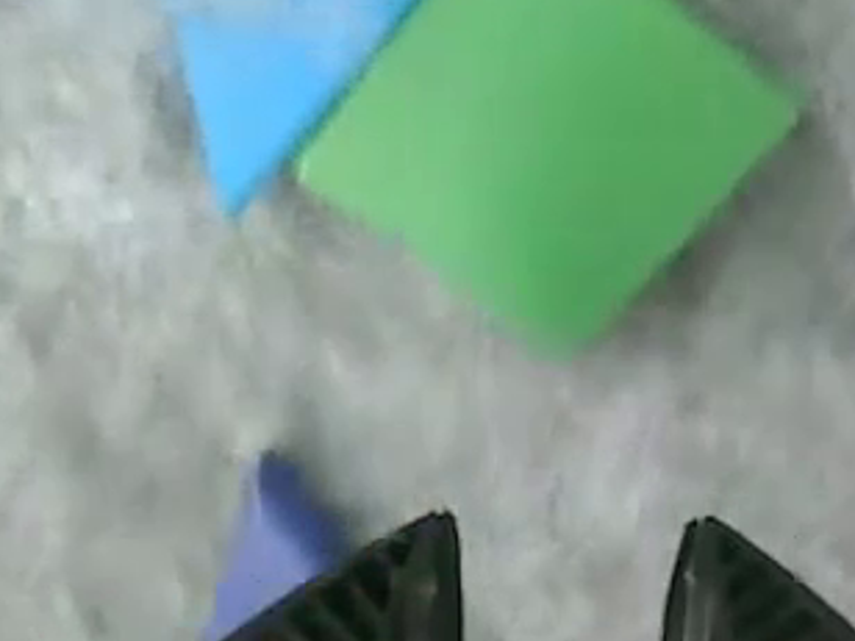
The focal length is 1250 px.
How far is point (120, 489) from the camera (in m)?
0.151
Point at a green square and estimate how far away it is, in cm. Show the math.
Location: (548, 126)
Edges: (404, 22), (695, 231)
Span in pixels = √((695 - 404)² + (231 - 22)²) = 358 px
Real span ≈ 3.5 cm
Distance = focal length × real span / span in pixels = 1250 × 3.5 / 358 = 12.2 cm
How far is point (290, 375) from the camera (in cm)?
14.3
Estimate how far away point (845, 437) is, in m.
0.145
